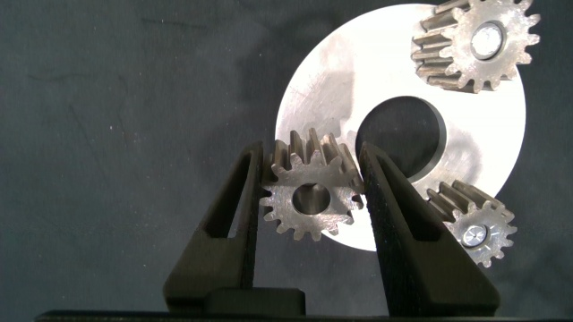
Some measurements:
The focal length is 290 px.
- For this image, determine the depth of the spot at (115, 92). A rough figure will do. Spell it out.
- sixteen centimetres
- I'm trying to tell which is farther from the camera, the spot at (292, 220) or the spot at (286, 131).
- the spot at (286, 131)
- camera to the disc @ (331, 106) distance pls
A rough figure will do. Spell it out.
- sixteen centimetres
